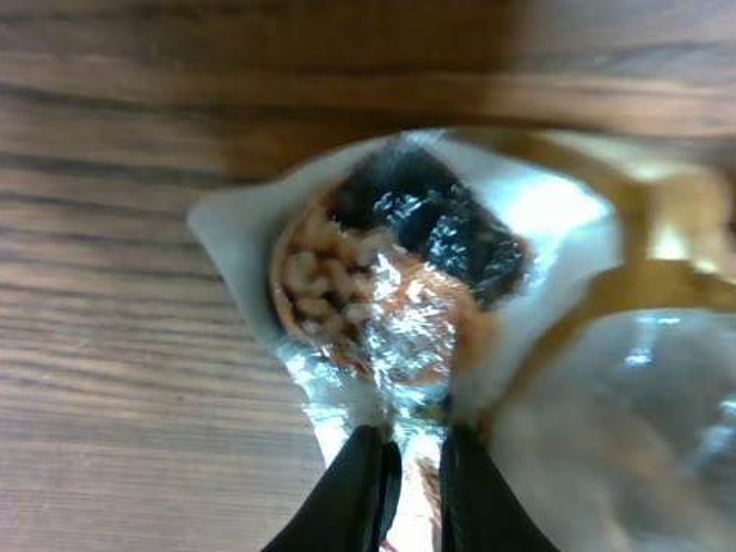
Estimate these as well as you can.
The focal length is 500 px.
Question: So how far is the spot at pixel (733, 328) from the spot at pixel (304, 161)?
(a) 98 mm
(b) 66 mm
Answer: b

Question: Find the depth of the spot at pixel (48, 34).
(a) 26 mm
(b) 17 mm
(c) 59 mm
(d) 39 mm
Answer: c

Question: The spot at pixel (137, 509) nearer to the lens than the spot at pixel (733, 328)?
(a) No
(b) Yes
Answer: a

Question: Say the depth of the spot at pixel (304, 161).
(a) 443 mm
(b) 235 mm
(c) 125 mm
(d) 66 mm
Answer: d

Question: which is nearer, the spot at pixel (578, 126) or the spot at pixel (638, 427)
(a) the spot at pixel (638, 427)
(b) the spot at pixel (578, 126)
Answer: b

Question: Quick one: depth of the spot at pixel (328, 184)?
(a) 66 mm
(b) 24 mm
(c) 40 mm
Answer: a

